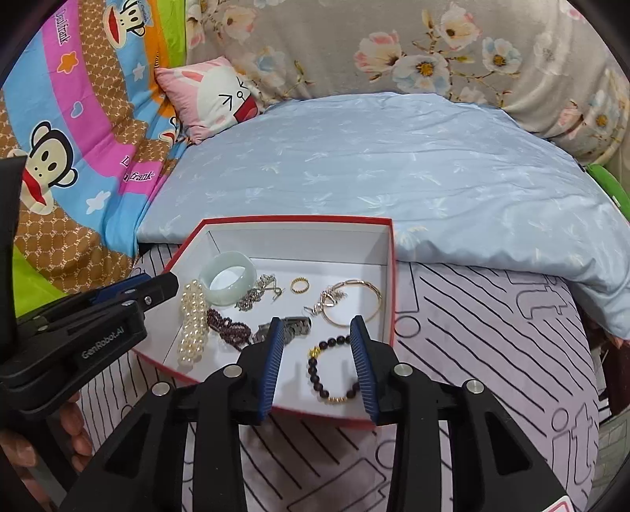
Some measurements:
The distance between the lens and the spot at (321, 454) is 15 cm.
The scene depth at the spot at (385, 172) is 36 cm.
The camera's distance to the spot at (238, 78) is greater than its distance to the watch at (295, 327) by 51 cm.
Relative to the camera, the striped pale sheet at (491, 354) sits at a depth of 17 cm.
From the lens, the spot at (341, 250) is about 27 cm away.
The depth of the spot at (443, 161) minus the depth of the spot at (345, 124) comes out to -20 cm.
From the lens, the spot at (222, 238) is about 30 cm away.
